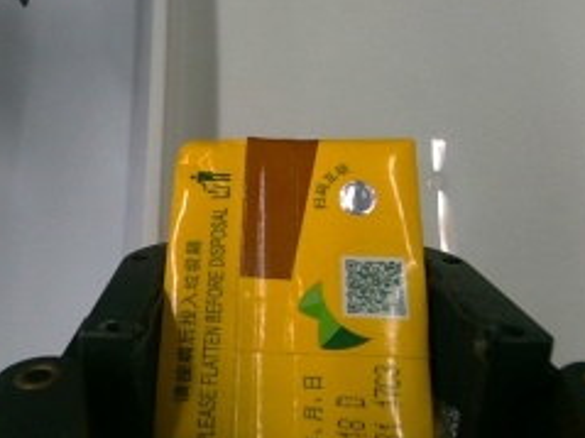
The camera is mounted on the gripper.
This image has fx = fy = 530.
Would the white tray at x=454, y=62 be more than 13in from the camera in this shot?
no
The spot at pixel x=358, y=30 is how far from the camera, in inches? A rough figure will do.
9in.
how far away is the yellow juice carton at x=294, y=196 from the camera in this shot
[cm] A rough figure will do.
I'd say 8cm.
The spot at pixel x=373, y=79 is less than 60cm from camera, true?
yes
